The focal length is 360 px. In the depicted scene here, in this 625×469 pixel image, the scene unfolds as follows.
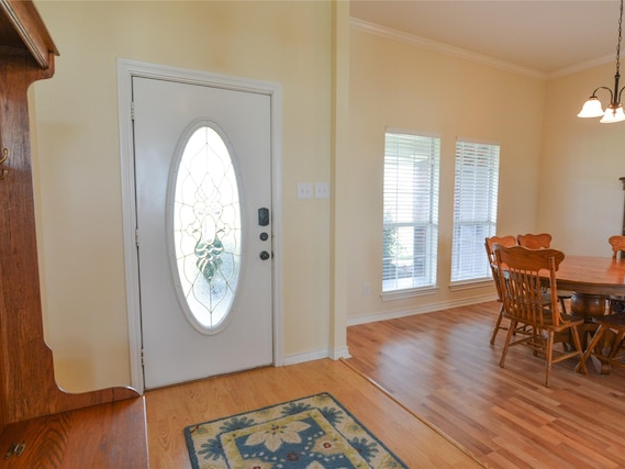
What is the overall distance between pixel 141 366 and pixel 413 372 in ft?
6.47

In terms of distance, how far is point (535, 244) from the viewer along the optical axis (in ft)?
12.3

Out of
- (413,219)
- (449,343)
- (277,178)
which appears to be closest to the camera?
(277,178)

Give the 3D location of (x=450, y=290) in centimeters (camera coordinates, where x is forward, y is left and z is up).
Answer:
(448, -175, -71)

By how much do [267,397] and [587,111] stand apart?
10.6 ft

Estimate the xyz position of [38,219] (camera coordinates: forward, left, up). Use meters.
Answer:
(2.02, 1.55, 0.09)

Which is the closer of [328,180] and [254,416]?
[254,416]

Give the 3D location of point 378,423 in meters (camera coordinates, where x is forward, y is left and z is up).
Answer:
(2.09, -0.39, -1.11)

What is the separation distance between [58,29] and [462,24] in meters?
3.51

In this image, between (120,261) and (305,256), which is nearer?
(120,261)

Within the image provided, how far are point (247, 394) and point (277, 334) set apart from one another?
20.3 inches

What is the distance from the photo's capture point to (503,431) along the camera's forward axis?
2.03 meters

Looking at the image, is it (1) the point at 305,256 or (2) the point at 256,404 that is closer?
(2) the point at 256,404

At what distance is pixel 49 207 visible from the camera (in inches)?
82.1

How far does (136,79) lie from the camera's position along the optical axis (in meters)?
2.24

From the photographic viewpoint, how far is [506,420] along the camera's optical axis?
6.98ft

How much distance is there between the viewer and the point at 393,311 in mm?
4104

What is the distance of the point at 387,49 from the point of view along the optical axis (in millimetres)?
3798

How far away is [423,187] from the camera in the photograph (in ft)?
13.7

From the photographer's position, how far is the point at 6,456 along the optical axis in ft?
3.08

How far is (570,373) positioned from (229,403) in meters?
2.56

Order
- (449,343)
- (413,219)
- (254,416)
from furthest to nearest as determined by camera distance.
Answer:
(413,219) → (449,343) → (254,416)

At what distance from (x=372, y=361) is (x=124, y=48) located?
2.86m
